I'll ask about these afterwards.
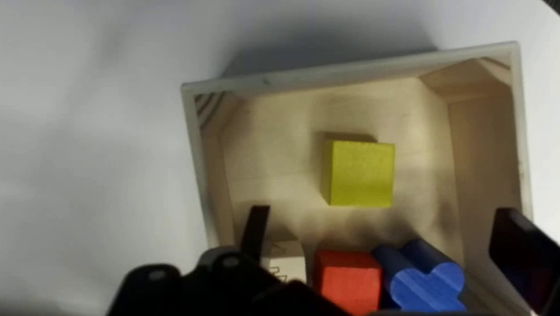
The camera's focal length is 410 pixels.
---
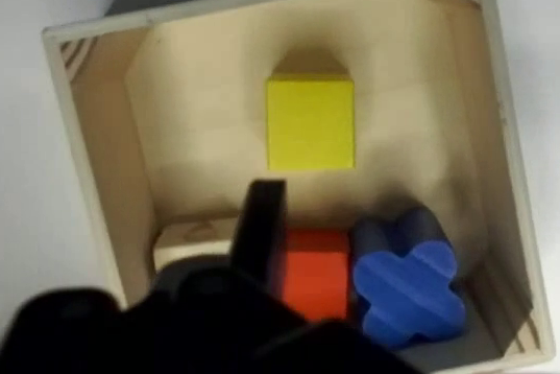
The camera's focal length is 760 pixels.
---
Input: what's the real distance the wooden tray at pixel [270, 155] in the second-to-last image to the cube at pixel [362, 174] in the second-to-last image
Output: 5.2 cm
